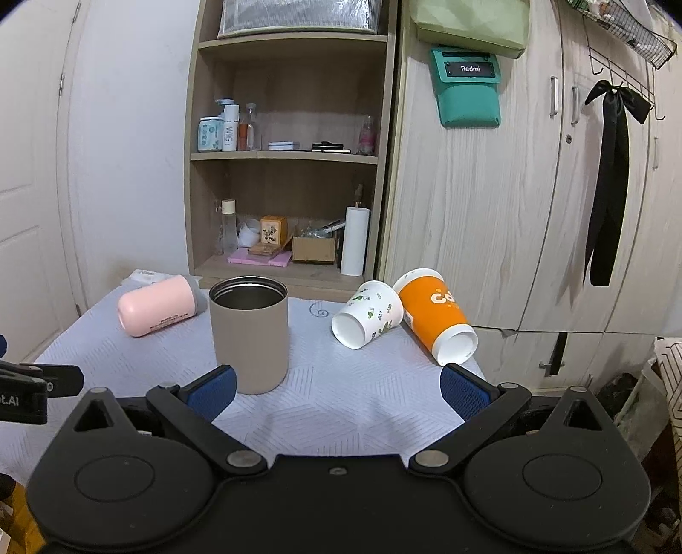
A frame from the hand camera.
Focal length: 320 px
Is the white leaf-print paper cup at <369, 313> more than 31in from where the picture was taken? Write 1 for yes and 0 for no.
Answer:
0
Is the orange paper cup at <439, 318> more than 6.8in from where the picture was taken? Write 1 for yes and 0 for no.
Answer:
1
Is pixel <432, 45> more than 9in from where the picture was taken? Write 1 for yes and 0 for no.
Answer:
1
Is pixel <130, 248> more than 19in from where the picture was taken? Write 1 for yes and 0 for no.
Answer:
1
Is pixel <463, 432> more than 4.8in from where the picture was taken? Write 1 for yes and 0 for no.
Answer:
0
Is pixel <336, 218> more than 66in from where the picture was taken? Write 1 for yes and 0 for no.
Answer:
0
